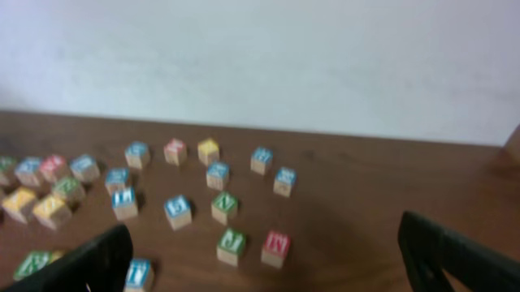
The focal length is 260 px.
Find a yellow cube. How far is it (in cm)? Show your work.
Position in the image: (208, 146)
Endpoints: (198, 152), (218, 152)
Apparent size = 218 - 198 = 20 px
Real size: about 3.8 cm
Depth = focal length * real size / apparent size = 260 * 3.8 / 20 = 49.4 cm
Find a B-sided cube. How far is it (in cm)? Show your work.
Position in the image: (231, 242)
Endpoints: (224, 262), (236, 231)
Apparent size = sqrt((236 - 224)^2 + (262 - 231)^2) = 33 px
Real size: about 4.4 cm
Depth = focal length * real size / apparent size = 260 * 4.4 / 33 = 34.7 cm
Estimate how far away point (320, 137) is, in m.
0.600
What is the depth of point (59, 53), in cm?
52.1
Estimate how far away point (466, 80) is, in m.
0.528
